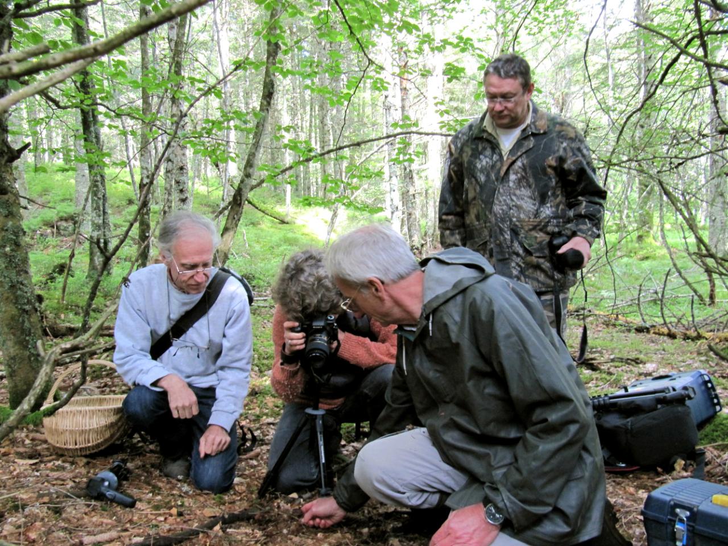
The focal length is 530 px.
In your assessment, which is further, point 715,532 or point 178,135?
point 178,135

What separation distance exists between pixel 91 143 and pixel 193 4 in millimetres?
5517

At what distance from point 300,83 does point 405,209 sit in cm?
1683

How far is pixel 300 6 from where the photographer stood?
1706 centimetres

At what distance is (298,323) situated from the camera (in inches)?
107

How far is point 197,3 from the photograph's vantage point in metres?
0.72

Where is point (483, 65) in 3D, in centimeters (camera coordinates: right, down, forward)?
(134, -233, 591)

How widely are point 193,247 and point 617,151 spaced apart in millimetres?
3829

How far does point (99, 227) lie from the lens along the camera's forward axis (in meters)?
8.41

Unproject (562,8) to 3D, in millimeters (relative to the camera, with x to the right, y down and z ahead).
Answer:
(3366, -4483, 8914)

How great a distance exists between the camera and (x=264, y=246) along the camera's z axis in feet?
51.4

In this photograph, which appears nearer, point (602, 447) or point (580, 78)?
point (602, 447)

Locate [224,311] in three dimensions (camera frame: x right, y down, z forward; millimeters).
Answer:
(-813, 224, 3078)

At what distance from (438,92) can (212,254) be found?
1321 cm

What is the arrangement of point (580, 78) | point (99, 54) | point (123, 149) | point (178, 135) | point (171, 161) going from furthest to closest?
1. point (123, 149)
2. point (580, 78)
3. point (171, 161)
4. point (178, 135)
5. point (99, 54)

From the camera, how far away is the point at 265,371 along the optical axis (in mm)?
5172

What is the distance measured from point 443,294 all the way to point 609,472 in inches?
72.4

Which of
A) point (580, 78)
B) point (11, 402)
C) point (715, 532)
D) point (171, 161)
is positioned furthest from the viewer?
point (580, 78)

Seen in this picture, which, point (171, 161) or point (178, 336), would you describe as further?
point (171, 161)

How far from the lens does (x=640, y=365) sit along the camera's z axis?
16.6 feet

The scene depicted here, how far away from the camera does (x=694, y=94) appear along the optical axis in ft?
15.2

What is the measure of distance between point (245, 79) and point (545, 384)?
24719mm

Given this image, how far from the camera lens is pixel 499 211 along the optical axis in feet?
10.0
